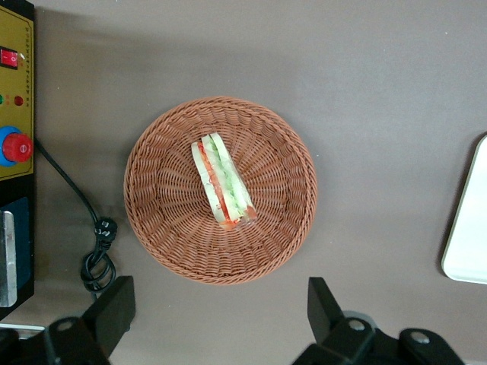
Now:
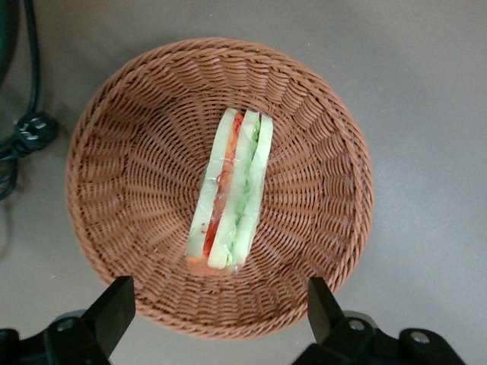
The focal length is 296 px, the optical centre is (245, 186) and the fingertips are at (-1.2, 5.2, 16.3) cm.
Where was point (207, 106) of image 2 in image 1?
[181, 150]
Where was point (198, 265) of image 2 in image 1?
[227, 223]
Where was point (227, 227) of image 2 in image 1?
[228, 199]
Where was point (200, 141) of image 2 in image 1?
[191, 171]
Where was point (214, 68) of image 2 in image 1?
[170, 130]
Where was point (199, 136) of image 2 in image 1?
[188, 168]
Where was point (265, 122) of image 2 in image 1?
[214, 137]
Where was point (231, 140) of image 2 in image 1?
[203, 158]
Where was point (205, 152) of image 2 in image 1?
[197, 174]
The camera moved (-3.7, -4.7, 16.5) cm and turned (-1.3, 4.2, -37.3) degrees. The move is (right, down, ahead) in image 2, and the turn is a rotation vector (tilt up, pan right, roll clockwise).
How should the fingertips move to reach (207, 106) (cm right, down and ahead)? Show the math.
Match in image 1: (181, 150)
Lens distortion: small
Without the rotation = (181, 150) rotated by (1.3, -4.2, 37.3) degrees = (197, 104)
Disparity in x = 197 − 207 = -10 px
Pixels from centre = 197 − 245 = -48 px
Depth = (focal length × move right − pixels from centre × move ahead) ÷ disparity = (296 × (-3.7) − (-48) × 16.5) ÷ (-10) = (-1095.2 − (-792)) ÷ (-10) = -303.2 ÷ (-10) = 30.3 cm
Right of the camera = (x − centre x) × depth ÷ focal length = (207 − 245) × 30.3 ÷ 296 = -3.9 cm
Down from the camera = (y − centre y) × depth ÷ focal length = (106 − 186) × 30.3 ÷ 296 = -8.2 cm
From the fingertips = (right, down, depth) − fingertips = (-3.9, -8.2, 30.3) − (-1.2, 5.2, 16.3) = (-2.7, -13.4, 14.0) cm
Would the fingertips close on that exact spot? no
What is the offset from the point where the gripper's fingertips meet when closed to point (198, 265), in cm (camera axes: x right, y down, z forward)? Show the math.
Match in image 1: (227, 223)
Lens distortion: small
Without the rotation = (227, 223) rotated by (1.3, -4.2, 37.3) degrees = (190, 192)
Disparity in y = 192 − 265 = -73 px
Pixels from centre = 192 − 186 = 6 px
Depth = (focal length × move down − pixels from centre × move ahead) ÷ disparity = (296 × (-4.7) − 6 × 16.5) ÷ (-73) = (-1391.2 − 99) ÷ (-73) = -1490.2 ÷ (-73) = 20.4 cm
Right of the camera = (x − centre x) × depth ÷ focal length = (198 − 245) × 20.4 ÷ 296 = -3.2 cm
Down from the camera = (y − centre y) × depth ÷ focal length = (265 − 186) × 20.4 ÷ 296 = 5.4 cm
From the fingertips = (right, down, depth) − fingertips = (-3.2, 5.4, 20.4) − (-1.2, 5.2, 16.3) = (-2.0, 0.2, 4.1) cm
Would the fingertips close on that exact spot? no
